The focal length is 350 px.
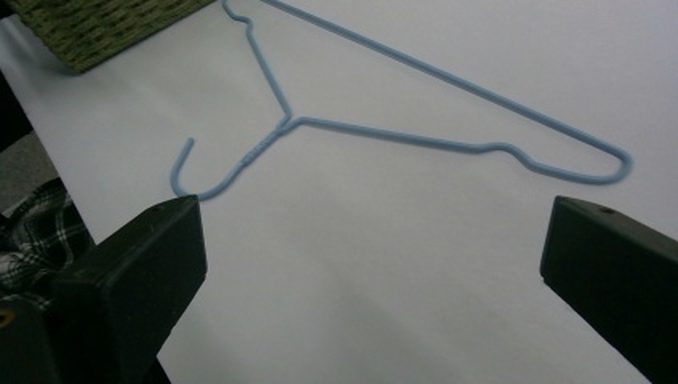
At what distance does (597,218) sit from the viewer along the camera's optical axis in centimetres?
7.7

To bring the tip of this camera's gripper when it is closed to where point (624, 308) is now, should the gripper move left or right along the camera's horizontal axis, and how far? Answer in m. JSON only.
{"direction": "right", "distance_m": 0.051}

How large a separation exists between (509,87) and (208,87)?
24.2cm

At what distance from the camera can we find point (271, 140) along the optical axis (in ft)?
0.84

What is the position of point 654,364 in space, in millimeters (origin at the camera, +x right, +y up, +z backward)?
(61, -33, -67)

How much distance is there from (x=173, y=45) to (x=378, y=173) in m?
0.25

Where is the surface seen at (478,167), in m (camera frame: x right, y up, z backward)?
(0.090, 0.016, -0.223)

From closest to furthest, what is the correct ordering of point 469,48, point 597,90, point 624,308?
point 624,308
point 597,90
point 469,48

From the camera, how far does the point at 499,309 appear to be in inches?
6.96

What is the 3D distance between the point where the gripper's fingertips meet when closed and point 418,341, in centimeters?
9.8

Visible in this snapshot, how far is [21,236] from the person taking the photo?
32.7 cm

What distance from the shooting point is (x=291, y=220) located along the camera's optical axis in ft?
0.72

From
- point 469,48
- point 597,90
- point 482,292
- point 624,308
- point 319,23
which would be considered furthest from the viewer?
point 319,23

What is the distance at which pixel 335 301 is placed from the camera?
7.48 inches

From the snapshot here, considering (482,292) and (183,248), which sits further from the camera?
(482,292)

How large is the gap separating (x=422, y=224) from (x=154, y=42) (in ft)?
1.05

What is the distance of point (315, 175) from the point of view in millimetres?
236

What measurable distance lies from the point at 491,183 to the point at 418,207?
0.05m

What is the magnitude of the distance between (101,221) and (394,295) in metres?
0.20

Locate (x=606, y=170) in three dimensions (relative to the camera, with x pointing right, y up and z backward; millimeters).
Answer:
(163, 13, -209)

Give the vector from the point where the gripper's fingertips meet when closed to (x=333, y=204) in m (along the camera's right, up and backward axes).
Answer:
(-0.012, -0.001, -0.110)

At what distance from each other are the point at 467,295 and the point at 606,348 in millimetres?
64

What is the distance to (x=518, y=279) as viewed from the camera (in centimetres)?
18.3

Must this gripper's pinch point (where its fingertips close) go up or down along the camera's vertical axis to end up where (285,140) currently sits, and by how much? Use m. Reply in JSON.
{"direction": "up", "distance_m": 0.045}

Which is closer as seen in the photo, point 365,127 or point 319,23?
point 365,127

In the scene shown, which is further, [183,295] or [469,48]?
[469,48]

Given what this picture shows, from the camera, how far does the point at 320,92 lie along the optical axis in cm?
27.8
